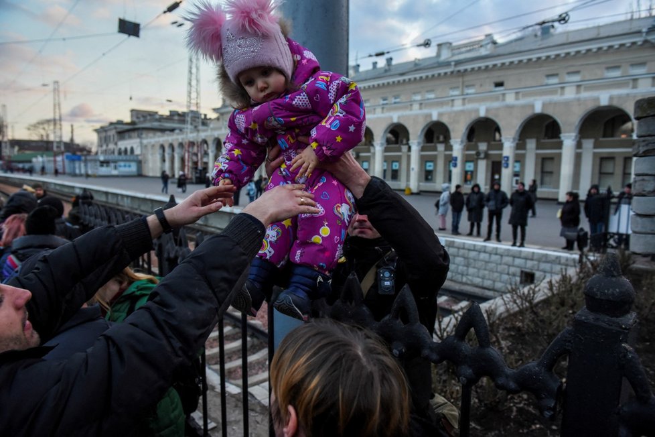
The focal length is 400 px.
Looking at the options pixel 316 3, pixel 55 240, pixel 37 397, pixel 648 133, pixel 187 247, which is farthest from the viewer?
pixel 648 133

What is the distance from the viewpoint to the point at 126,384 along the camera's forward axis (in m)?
1.07

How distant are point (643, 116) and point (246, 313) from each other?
9.00m

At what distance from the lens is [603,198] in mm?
11336

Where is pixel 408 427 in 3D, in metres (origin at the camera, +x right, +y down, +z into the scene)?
(0.24, 0.63, 1.19)

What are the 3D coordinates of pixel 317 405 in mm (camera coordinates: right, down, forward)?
(-28, 495, 1056)

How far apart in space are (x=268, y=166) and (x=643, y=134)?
8747 mm

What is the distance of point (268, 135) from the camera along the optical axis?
6.42ft

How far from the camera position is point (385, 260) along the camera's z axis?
186cm

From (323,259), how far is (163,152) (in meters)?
63.6

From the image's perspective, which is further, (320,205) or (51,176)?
(51,176)

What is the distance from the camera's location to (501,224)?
15.9 metres

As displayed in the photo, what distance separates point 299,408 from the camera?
1084mm

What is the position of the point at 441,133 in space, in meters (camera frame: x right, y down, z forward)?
(10.35, -7.74, 36.06)

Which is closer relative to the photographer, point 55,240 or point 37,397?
point 37,397

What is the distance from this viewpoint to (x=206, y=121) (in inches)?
2598

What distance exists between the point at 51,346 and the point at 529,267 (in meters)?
10.5

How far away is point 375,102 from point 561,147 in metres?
17.7

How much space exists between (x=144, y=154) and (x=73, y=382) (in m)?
69.2

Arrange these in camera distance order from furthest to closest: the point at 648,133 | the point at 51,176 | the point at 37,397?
the point at 51,176
the point at 648,133
the point at 37,397

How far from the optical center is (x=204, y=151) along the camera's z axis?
52781mm

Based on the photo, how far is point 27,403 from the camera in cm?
101

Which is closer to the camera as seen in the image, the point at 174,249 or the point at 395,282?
the point at 395,282
